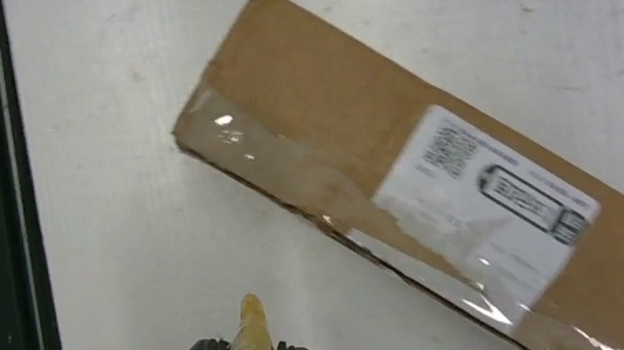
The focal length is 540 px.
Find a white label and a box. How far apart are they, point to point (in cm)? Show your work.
White label: pixel (506, 221), depth ≈ 20.7 cm
Box: pixel (436, 191), depth ≈ 20.8 cm
Gap across the image ≈ 2.9 cm
Depth gap = 20.8 − 20.7 = 0.1 cm
Total distance = √(gap across the image² + depth gap²) = √(2.9² + 0.1²) = 2.9 cm
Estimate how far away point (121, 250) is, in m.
0.29
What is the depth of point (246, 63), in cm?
21.0
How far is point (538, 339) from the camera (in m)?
0.21
